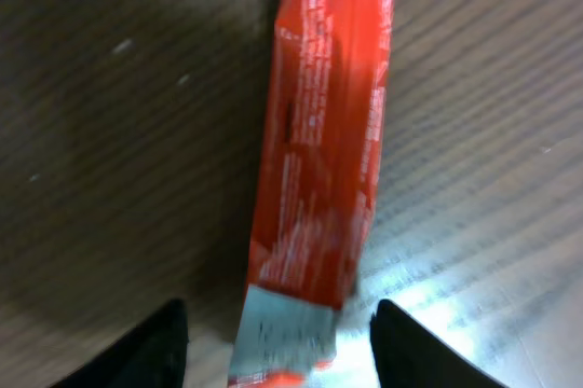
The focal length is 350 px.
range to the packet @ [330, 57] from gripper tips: 6.8 cm.
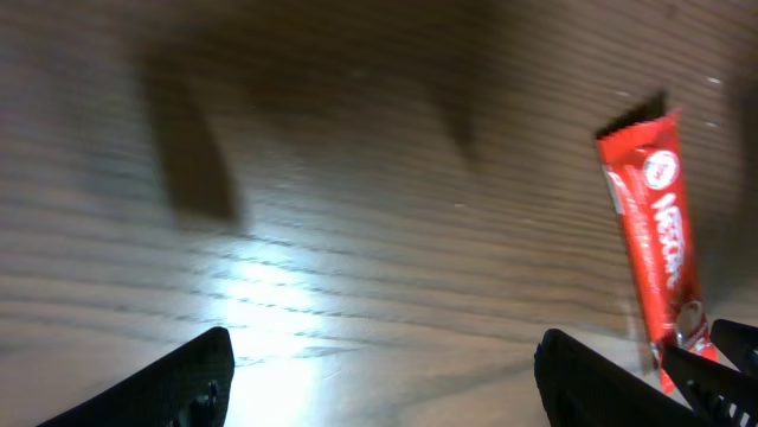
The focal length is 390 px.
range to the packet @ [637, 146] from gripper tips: 13.0 cm.
